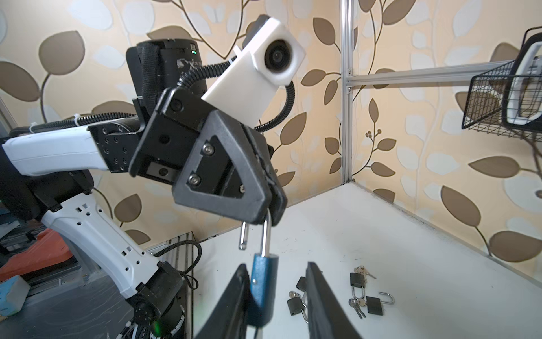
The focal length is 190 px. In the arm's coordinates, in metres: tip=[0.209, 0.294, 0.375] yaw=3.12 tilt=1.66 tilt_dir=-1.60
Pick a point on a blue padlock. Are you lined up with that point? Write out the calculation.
Blue padlock: at (262, 284)
Spot straight below the gripper: (275, 273)
Gap right in the image: about -0.005 m
Gap up in the image: about -0.013 m
Image right, in the arm's axes = (cos(yaw), sin(yaw)) = (cos(3.12), sin(3.12)) = (-1.000, 0.022)
Image up, in the arm's axes = (-sin(yaw), cos(yaw)) = (-0.022, -1.000)
Move = gap right * image right + gap up * image up = -0.005 * (-1.000, 0.022) + (-0.013) * (-0.022, -1.000) = (0.005, 0.013) m
Target = tip + move = (0.209, 0.294) + (0.005, 0.013) = (0.214, 0.307) m
Length of the move = sqrt(0.005^2 + 0.013^2) = 0.014 m
Lined up (within 0.02 m)? 0.014 < 0.02, so yes
